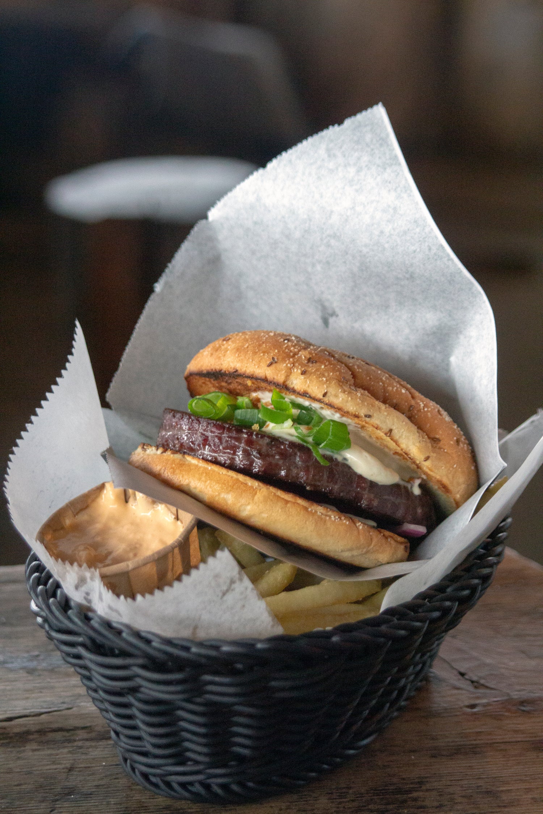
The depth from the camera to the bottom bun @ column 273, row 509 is 44 centimeters.
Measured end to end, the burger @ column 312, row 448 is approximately 14 centimeters.
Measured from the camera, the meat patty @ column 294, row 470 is 46 centimeters away.
